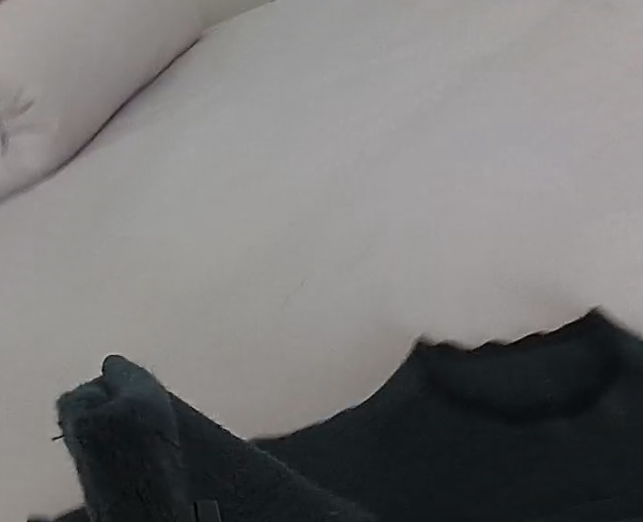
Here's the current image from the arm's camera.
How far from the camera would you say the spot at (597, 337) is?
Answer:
21.8cm
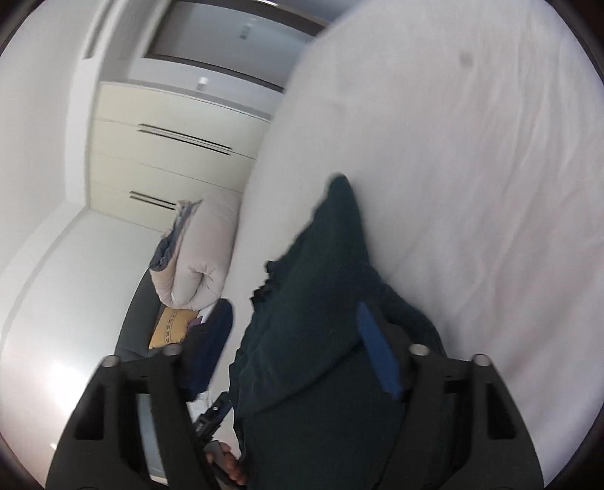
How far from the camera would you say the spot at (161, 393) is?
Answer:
5.3cm
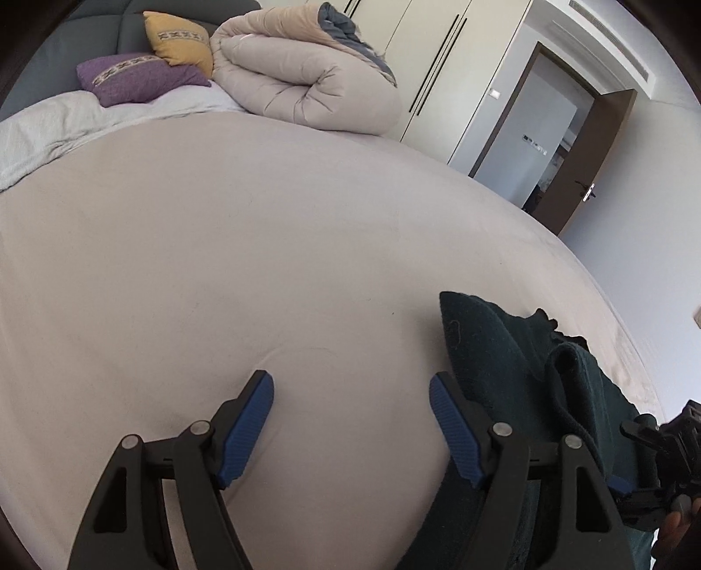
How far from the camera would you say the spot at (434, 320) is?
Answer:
18.8cm
